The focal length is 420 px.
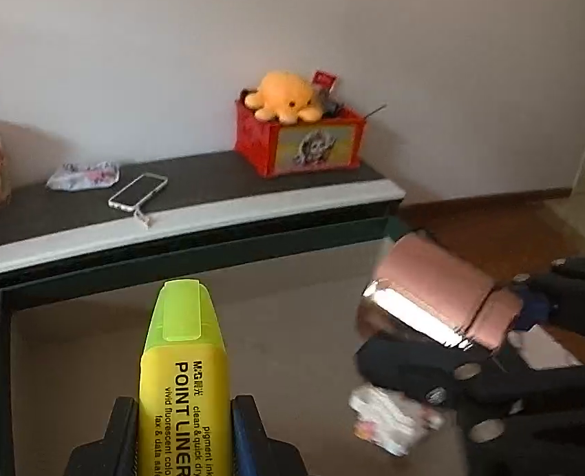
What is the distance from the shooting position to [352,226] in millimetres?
309

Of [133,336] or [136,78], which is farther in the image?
[136,78]

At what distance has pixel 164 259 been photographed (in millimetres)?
247

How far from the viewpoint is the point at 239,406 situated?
0.104m

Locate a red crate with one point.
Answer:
[301,139]

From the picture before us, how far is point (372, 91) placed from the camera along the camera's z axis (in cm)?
143.4

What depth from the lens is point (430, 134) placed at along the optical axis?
5.536 feet

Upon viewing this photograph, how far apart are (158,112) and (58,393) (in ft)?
3.367

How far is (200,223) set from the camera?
3.051 ft

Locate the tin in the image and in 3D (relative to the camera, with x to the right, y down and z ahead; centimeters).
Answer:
(437, 296), at (5.3, 1.9, 14.7)

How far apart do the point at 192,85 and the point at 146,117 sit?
6.21 inches

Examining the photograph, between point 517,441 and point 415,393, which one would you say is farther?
point 415,393

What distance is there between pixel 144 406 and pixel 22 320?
0.163 metres

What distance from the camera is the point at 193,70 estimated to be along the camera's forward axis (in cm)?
108.8

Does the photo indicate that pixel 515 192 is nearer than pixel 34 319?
No

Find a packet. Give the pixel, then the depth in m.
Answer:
(84, 173), 1.021 m

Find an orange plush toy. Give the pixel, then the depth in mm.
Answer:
[286,94], 1063 mm

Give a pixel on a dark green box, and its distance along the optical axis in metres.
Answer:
[2,399], 0.151 metres

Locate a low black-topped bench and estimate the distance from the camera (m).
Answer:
[175,213], 0.951 m

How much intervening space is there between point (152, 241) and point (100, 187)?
0.265 metres

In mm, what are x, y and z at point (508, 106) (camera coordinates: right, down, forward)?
(1113, -670, 1856)

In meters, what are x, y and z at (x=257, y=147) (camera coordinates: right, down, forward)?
(-0.090, -0.252, 1.161)

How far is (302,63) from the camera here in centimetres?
124.6
